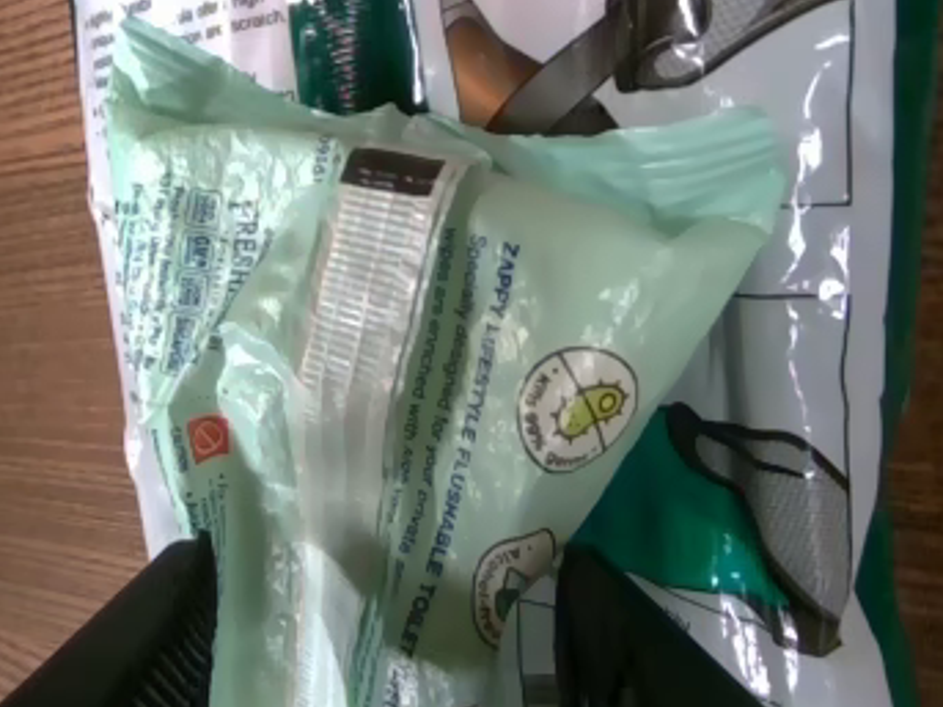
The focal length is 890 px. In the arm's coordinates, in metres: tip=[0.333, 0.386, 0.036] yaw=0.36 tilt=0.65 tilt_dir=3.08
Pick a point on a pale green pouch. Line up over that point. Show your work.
Pale green pouch: at (422, 425)
Where the gripper would land: (382, 584)
Error right in the image ~ 0.005 m
Error up in the image ~ 0.019 m
Image right, in the arm's axes = (cos(yaw), sin(yaw)) = (cos(0.36), sin(0.36)) = (0.936, 0.352)
Image up, in the arm's axes = (-sin(yaw), cos(yaw)) = (-0.352, 0.936)
Move = error right * image right + error up * image up = 0.005 * (0.936, 0.352) + 0.019 * (-0.352, 0.936) = (-0.002, 0.020) m
New position = tip + move = (0.333, 0.386) + (-0.002, 0.020) = (0.331, 0.406) m
Length of the move = sqrt((-0.002)**2 + 0.020**2) = 0.02010 m
Already lined up (within 0.02 m)? 0.02010 >= 0.02, so no
